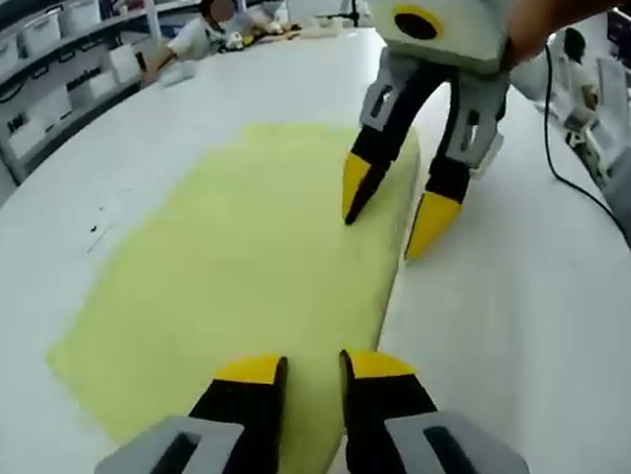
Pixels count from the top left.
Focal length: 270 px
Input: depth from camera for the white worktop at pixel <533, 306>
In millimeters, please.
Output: Roughly 137 mm.
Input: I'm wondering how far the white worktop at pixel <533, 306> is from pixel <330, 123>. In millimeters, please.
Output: Roughly 293 mm.
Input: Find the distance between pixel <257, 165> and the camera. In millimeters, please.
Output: Roughly 259 mm.
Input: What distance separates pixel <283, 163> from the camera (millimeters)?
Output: Roughly 257 mm.
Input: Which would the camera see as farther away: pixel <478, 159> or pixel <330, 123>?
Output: Pixel <330, 123>.
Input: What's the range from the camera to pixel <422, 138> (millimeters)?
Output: Roughly 284 mm.
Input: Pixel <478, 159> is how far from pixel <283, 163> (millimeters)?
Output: Roughly 178 mm.
